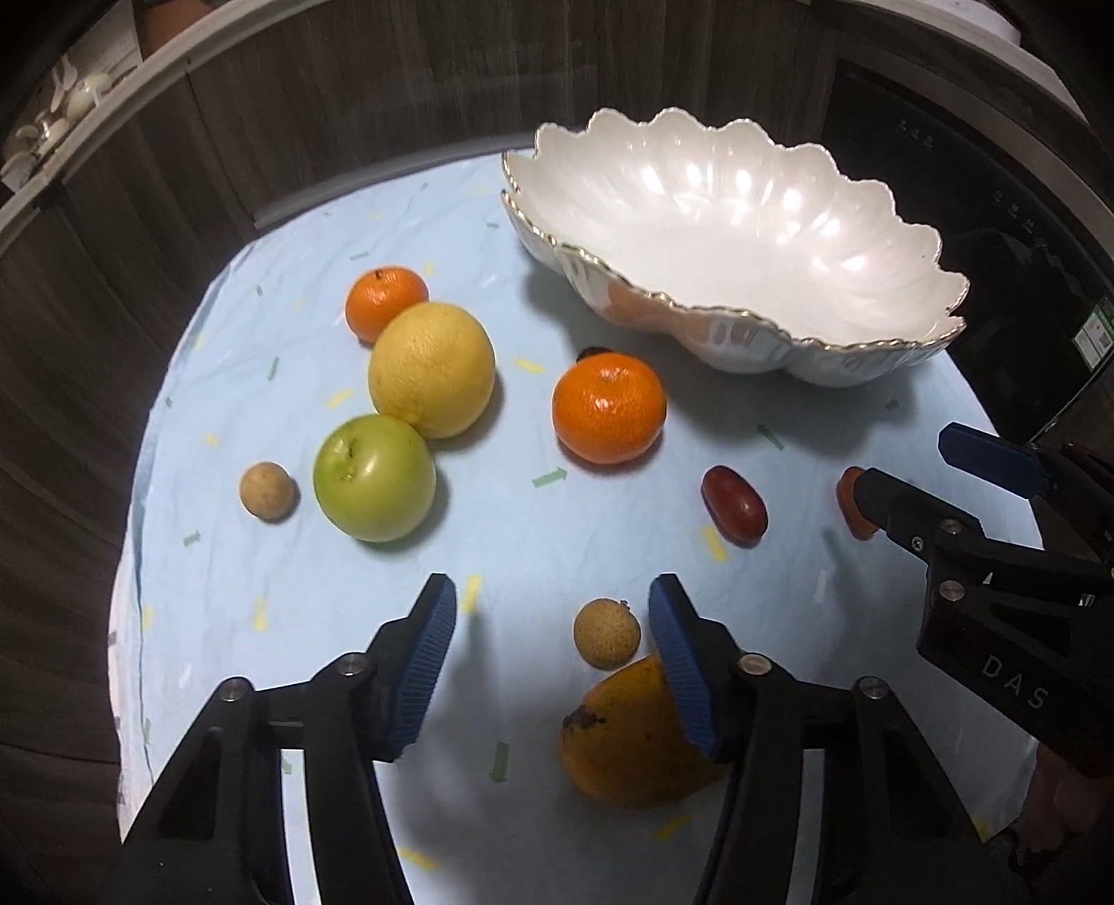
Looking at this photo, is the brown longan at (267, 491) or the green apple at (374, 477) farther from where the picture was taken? The brown longan.
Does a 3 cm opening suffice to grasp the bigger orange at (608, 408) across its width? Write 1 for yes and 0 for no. 0
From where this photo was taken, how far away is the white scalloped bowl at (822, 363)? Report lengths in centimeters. 13.7 cm.
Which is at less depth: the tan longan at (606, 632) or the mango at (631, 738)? The mango.
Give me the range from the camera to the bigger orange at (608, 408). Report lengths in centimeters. 15.5 cm.
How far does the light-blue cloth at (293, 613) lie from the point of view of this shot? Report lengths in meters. 0.151 m.
